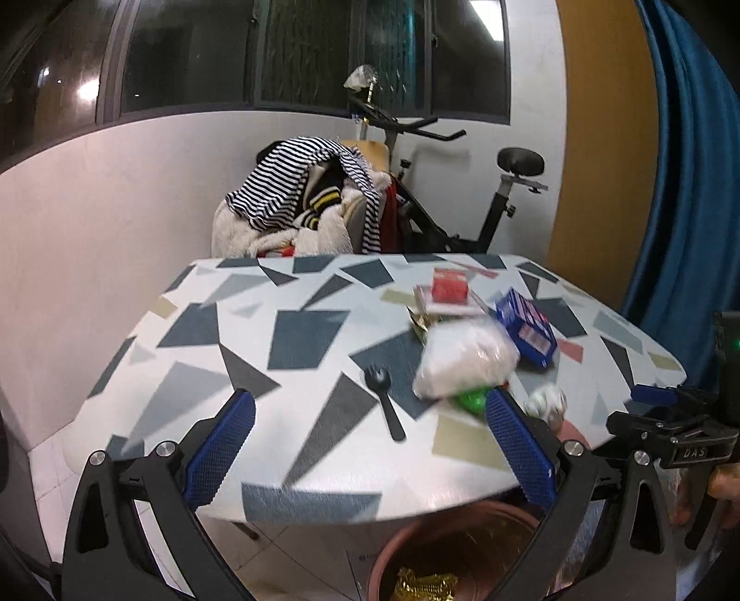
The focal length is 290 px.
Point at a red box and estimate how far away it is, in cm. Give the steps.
Pixel: (451, 282)
Opposite edges: (432, 285), (468, 288)
Size in the image = √((468 − 432)² + (288 − 285)²) = 36 px
True size ≈ 5.6 cm
Distance from the camera = focal length × true size ÷ size in the image = 290 × 5.6 ÷ 36 = 45.1 cm
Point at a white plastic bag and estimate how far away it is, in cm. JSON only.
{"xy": [466, 353], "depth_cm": 25.7}
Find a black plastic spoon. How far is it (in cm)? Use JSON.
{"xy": [376, 376], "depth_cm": 31.0}
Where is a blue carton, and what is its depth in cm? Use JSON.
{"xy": [530, 330], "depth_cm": 31.5}
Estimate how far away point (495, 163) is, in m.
1.163
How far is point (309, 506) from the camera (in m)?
0.186
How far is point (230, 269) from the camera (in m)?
0.597
